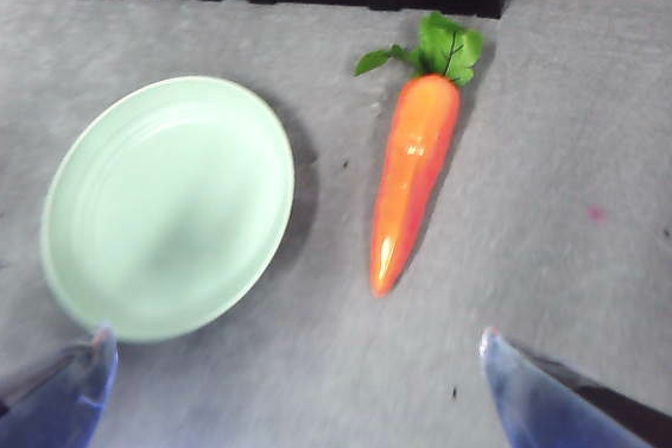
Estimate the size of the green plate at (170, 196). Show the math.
Actual size ≈ 19.2 cm
Edge pixels: (109, 324), (230, 82)
Size in pixels = √((230 − 109)² + (324 − 82)²) = 271 px
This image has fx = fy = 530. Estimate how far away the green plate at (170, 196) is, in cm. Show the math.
Depth = focal length × actual size / size in pixels = 530 × 19.2 / 271 = 37.5 cm
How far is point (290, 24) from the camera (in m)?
0.422
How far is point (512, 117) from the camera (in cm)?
34.7
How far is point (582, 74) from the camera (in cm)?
34.1
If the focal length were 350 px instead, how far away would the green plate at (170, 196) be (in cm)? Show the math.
Depth = focal length × actual size / size in pixels = 350 × 19.2 / 271 = 24.8 cm
